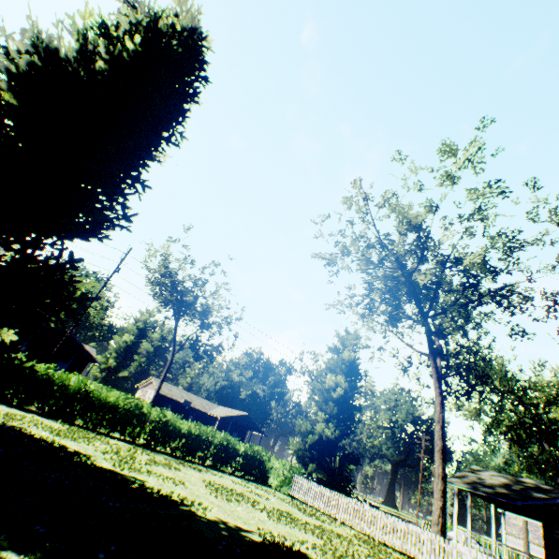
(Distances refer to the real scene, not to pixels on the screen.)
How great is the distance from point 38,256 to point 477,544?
4468 cm

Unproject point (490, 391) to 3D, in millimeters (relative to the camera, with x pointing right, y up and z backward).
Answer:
(29340, -15645, -41377)

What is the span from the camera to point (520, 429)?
38.4 m

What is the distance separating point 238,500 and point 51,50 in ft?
59.9

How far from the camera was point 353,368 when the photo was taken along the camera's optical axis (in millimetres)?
31038

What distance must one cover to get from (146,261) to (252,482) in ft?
108

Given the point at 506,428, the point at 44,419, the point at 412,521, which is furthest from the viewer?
the point at 412,521

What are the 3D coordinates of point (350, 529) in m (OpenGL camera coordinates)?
(3.97, -13.90, -16.70)

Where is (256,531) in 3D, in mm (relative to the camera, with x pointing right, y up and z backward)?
(-701, -7620, -9132)

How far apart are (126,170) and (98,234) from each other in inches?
116

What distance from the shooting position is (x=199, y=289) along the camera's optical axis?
127ft

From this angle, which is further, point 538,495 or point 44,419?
point 538,495

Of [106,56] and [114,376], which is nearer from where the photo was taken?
[106,56]

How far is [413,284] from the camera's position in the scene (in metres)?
18.7

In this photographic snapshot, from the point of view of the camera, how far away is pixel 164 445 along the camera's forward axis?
62.3ft

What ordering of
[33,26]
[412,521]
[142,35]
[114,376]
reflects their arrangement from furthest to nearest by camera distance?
[114,376] > [412,521] > [142,35] > [33,26]

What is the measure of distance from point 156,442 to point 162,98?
19198 millimetres

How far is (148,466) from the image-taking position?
1263 cm

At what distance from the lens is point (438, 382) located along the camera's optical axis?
62.0 ft

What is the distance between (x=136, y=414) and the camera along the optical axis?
727 inches

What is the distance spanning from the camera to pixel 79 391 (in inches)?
664

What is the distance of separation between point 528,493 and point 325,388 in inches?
644

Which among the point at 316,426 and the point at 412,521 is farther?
the point at 412,521
